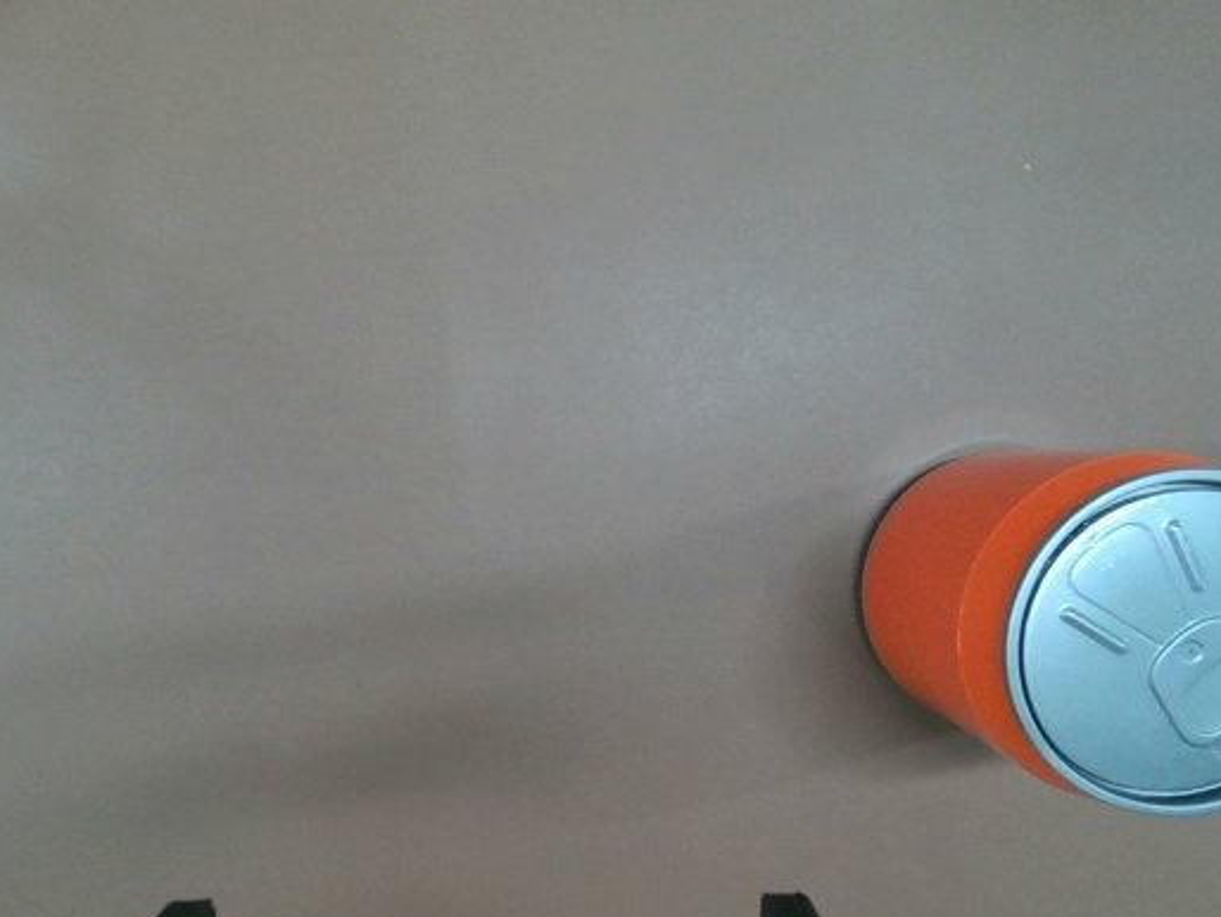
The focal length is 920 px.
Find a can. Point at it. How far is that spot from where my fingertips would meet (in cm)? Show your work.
Where the fingertips would meet: at (491, 908), depth ≈ 16.4 cm
Can: at (1098, 611), depth ≈ 42.2 cm
Ahead = object depth − fingertip depth = 42.2 − 16.4 = 25.8 cm
Right of the fingertips ≈ 26.3 cm
Down from the fingertips ≈ -4.2 cm
Distance = √(ahead² + right² + down²) = √(25.8² + 26.3² + (-4.2)²) = 37.1 cm
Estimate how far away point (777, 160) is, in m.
0.59
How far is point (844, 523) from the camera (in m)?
0.62
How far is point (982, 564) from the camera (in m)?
0.46
